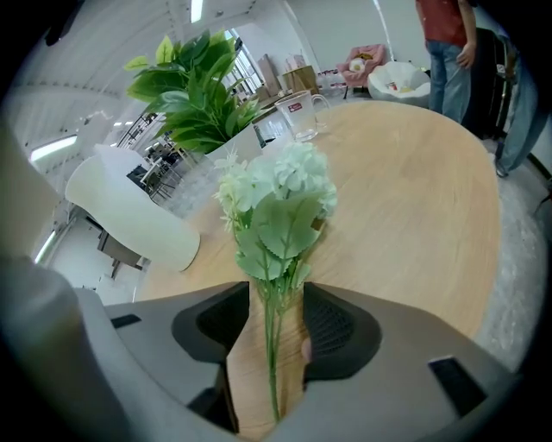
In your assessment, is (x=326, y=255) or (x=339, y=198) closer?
(x=326, y=255)

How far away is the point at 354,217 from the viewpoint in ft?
0.45

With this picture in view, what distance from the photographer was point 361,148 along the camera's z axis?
0.19 m

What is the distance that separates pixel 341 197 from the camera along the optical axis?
15.6 cm

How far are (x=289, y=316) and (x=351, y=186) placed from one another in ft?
0.57

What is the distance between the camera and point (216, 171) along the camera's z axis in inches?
72.50

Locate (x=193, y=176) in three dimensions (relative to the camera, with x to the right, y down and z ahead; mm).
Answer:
(-1694, -886, 2410)

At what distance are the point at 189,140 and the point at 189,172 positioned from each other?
3.59 metres

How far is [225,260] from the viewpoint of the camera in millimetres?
182

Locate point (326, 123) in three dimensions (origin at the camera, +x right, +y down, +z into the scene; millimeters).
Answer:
(136, -250, 285)

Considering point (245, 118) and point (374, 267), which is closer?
point (374, 267)

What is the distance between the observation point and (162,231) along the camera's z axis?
0.551 ft

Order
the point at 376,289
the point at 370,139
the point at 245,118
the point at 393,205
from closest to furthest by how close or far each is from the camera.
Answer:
1. the point at 376,289
2. the point at 393,205
3. the point at 245,118
4. the point at 370,139

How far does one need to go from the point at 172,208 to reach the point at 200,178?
29.49 inches

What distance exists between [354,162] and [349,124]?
0.16 m

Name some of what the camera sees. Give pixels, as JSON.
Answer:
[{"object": "glass mug", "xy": [302, 113]}]

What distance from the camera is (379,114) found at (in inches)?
8.83

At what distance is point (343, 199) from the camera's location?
0.503 ft
